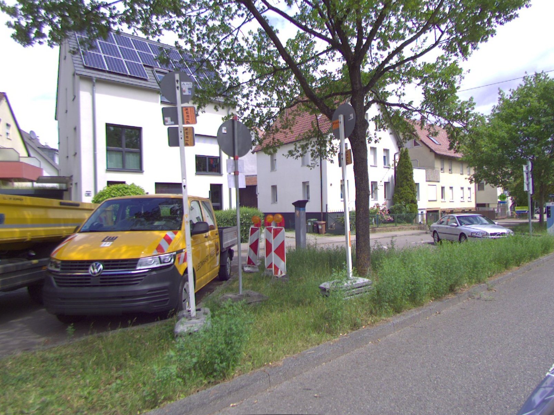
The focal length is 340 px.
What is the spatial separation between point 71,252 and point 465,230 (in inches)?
555

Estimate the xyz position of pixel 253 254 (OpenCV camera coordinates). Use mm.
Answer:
(-643, 1249, 9511)

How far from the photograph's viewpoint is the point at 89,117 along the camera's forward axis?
16.6 m

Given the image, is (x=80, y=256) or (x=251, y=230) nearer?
(x=80, y=256)

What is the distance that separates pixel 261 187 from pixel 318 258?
25.0 m

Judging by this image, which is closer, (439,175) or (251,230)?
(251,230)

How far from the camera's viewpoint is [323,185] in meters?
26.7

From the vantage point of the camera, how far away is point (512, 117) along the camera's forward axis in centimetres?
2384

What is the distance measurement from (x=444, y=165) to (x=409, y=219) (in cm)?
1215

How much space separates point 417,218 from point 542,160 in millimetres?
13477

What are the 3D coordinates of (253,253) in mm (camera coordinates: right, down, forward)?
(-645, 1220, 9507)

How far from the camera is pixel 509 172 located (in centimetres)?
2296

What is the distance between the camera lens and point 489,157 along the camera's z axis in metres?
24.0

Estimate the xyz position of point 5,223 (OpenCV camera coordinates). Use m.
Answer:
(-3.84, 0.21, 4.92)

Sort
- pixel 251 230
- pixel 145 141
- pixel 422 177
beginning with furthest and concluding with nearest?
pixel 422 177
pixel 145 141
pixel 251 230

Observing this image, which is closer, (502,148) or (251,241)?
(251,241)

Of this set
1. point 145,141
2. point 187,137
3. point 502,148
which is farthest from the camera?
point 502,148

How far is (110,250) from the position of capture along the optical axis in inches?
180

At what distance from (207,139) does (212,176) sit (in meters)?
2.21

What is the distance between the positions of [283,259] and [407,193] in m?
23.6

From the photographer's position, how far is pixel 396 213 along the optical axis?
1064 inches

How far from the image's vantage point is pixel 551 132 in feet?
83.5

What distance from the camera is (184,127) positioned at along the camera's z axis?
4.34m
